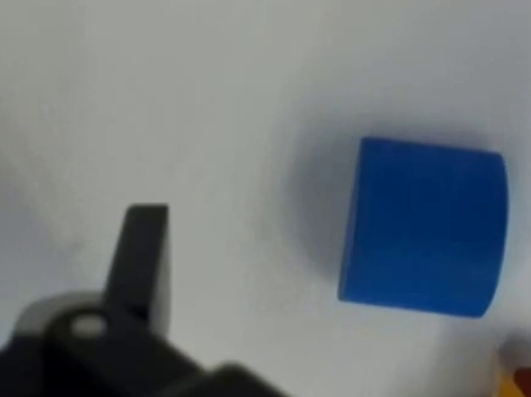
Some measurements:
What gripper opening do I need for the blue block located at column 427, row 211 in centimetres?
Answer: The blue block located at column 427, row 211: about 3.0 cm.
